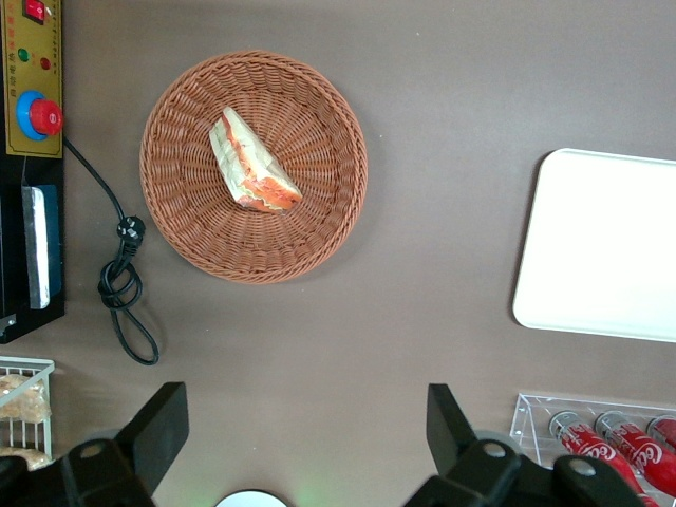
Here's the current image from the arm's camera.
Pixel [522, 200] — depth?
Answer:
59cm
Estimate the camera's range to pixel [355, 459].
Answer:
67cm
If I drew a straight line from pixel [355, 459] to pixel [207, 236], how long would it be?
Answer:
43cm
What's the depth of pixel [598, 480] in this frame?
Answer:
9cm
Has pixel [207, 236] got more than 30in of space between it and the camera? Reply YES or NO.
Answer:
NO
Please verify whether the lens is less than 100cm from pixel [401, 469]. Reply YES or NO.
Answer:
YES
